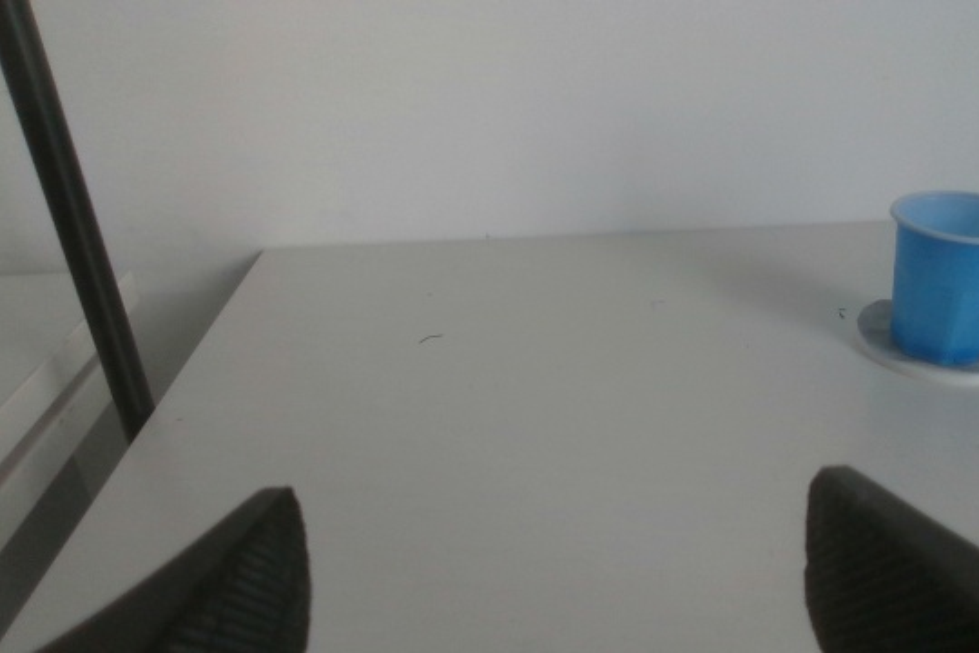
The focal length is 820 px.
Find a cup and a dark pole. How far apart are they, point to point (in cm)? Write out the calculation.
Cup: at (965, 233), depth ≈ 45.0 cm
Dark pole: at (91, 251), depth ≈ 42.3 cm
Gap across the image ≈ 46.2 cm
Depth gap = 45.0 - 42.3 = 2.7 cm
Distance = √(gap across the image² + depth gap²) = √(46.2² + 2.7²) = 46.3 cm
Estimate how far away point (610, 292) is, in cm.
57.3
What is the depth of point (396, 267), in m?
0.630
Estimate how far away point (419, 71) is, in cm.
59.6
